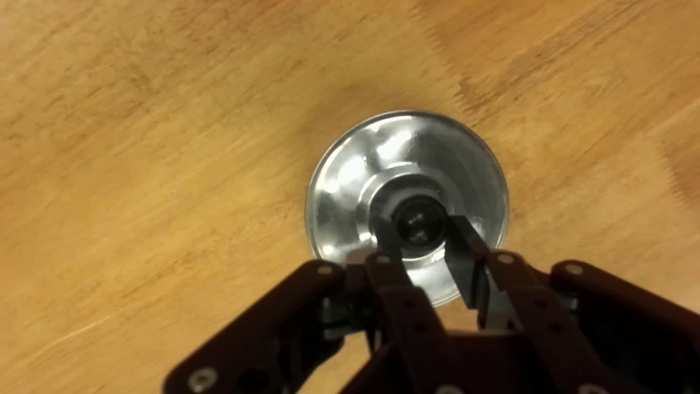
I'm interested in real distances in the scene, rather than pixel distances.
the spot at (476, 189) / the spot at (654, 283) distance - 5.6 inches
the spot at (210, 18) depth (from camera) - 7.7 inches
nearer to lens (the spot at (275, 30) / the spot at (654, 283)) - the spot at (275, 30)
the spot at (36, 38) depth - 7.6 inches
